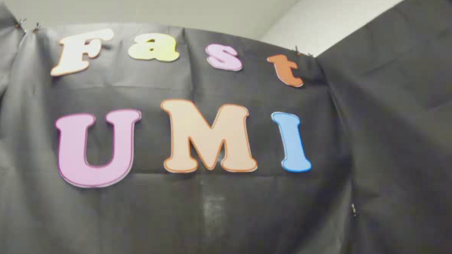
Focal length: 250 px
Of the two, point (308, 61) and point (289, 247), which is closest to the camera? point (289, 247)
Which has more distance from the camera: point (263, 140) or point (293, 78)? point (293, 78)
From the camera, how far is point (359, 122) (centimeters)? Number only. 117
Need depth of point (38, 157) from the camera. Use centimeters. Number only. 65
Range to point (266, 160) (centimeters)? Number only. 90
